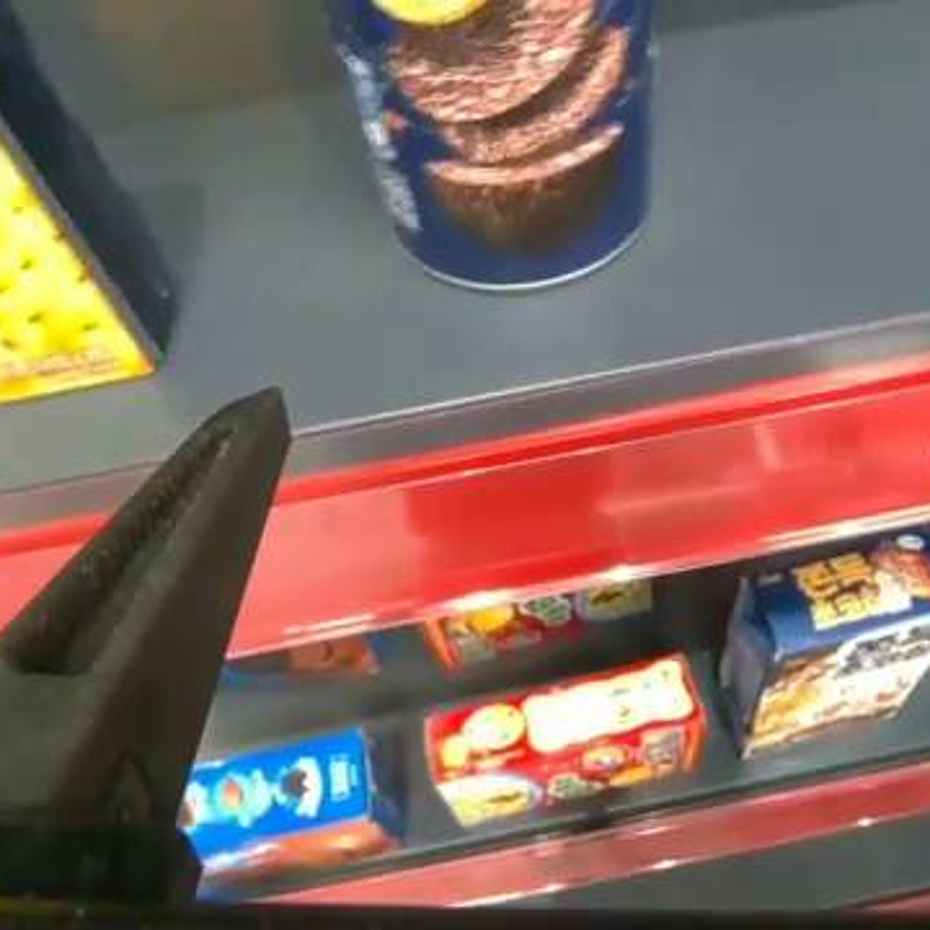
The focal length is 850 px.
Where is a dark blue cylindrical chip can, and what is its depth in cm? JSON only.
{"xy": [497, 130], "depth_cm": 16.1}
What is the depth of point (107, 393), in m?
0.19
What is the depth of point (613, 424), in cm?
18.1
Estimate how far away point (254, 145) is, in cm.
23.2
